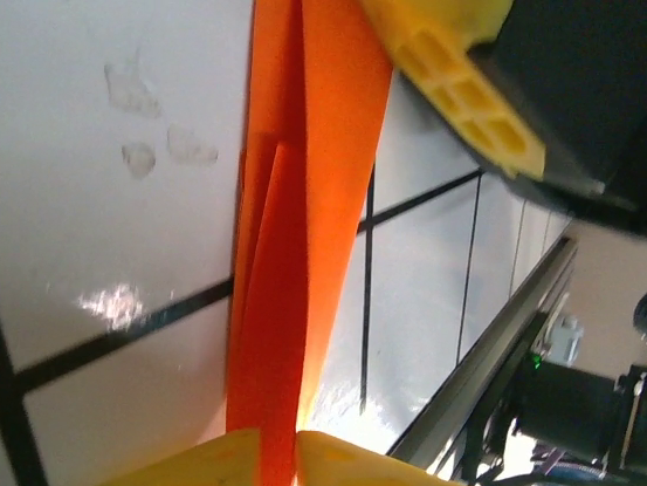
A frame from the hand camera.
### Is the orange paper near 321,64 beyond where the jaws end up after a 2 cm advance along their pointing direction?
yes

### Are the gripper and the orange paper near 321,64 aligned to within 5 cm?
no

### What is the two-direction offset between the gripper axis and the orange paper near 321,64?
0.9 cm right; 7.0 cm up

